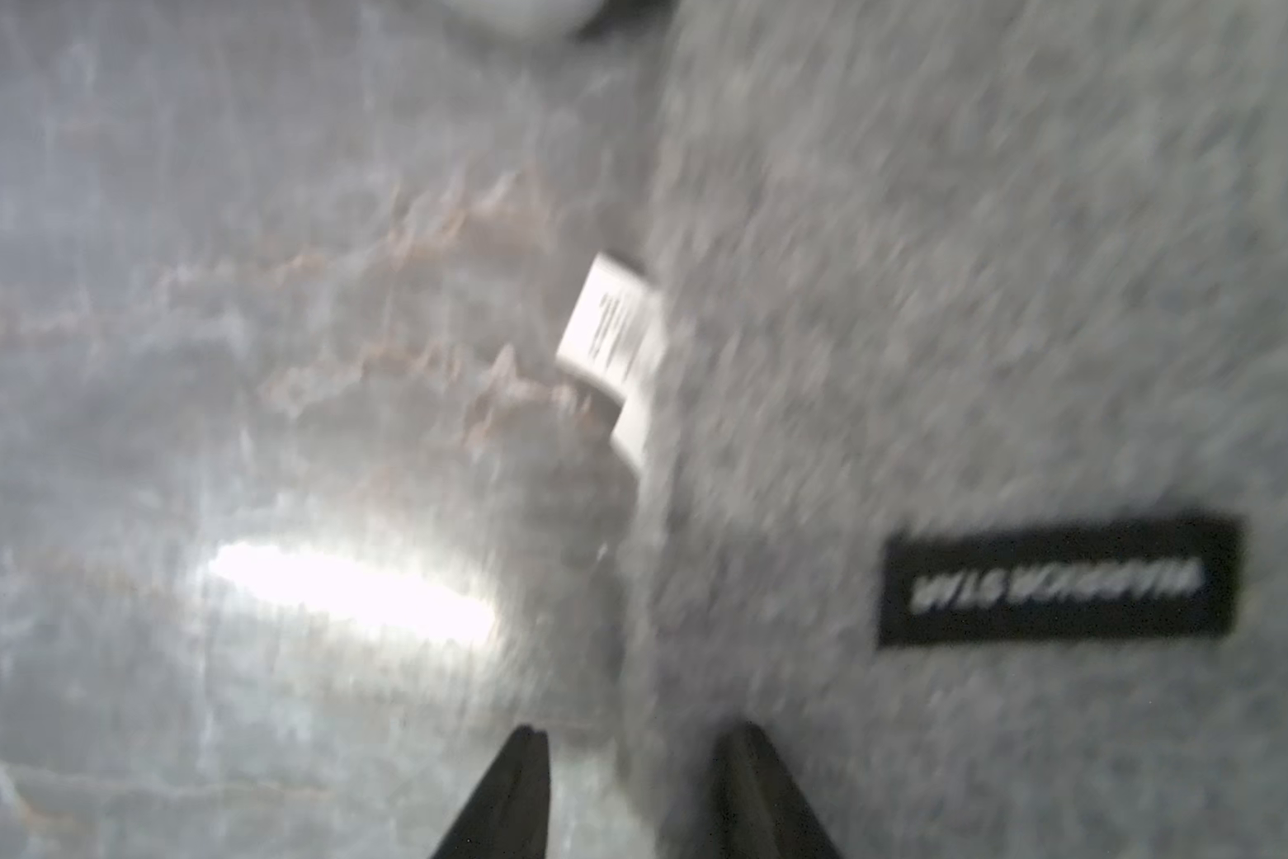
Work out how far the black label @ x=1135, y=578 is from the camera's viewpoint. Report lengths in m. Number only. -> 0.084
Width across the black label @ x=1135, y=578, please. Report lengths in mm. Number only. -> 17
